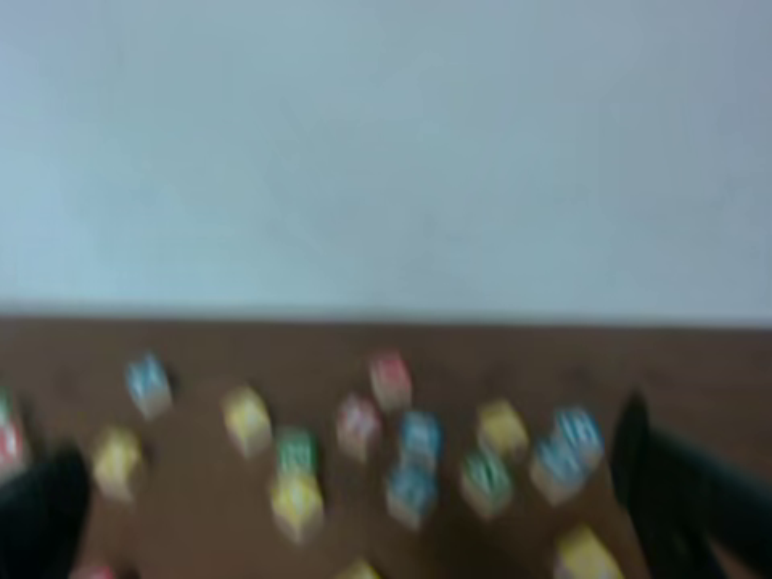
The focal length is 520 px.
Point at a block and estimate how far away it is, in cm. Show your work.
Pixel: (248, 427)
Opposite edges: (227, 430), (266, 411)
Span in the image = sqrt((266 - 227)^2 + (430 - 411)^2) = 43 px
Actual span ≈ 3.8 cm
Depth = focal length * actual span / span in the image = 520 * 3.8 / 43 = 46.0 cm
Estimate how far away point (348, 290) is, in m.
0.585
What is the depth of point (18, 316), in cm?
62.5
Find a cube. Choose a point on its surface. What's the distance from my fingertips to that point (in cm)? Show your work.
Where the fingertips would meet: at (341, 478), depth ≈ 9.5 cm
Cube: at (388, 370), depth ≈ 50.5 cm
Ahead = object depth - fingertip depth = 50.5 - 9.5 = 41.0 cm
Right of the fingertips ≈ 4.5 cm
Down from the fingertips ≈ 4.6 cm
Straight-line distance = sqrt(ahead^2 + right^2 + down^2) = sqrt(41.0^2 + 4.5^2 + 4.6^2) = 41.5 cm
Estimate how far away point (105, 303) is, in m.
0.620
